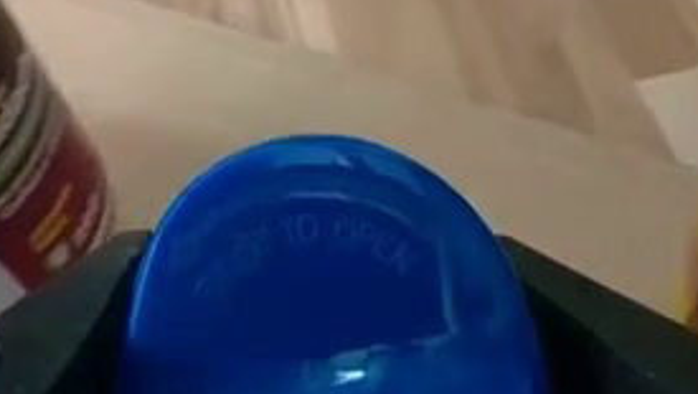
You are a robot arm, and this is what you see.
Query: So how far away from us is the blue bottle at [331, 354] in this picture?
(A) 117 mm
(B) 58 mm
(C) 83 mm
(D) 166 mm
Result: (C) 83 mm
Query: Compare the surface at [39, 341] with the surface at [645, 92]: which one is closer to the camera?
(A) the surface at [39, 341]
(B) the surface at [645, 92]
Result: (A) the surface at [39, 341]
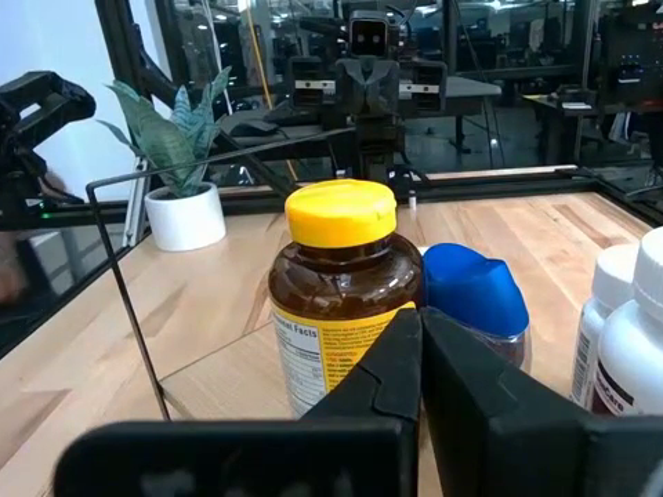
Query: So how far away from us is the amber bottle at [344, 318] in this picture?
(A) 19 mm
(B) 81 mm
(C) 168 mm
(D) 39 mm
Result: (C) 168 mm
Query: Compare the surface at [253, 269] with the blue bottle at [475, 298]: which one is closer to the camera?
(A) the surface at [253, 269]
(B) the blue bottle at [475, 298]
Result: (B) the blue bottle at [475, 298]
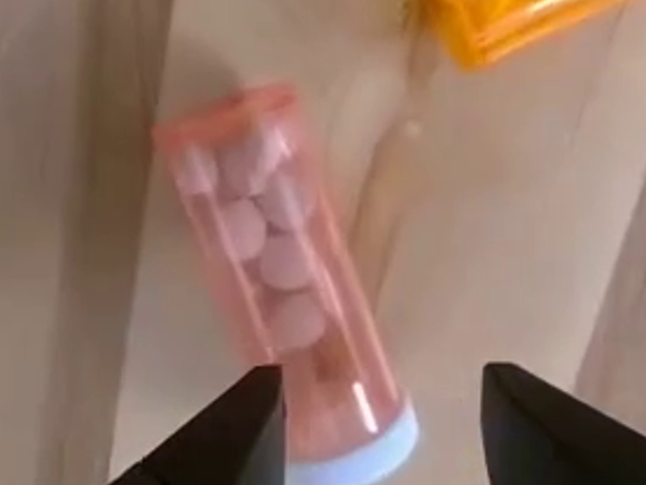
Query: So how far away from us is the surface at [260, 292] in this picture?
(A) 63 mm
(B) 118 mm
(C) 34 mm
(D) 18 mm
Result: (B) 118 mm
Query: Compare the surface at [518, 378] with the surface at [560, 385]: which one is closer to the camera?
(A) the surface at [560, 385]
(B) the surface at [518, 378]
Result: (B) the surface at [518, 378]
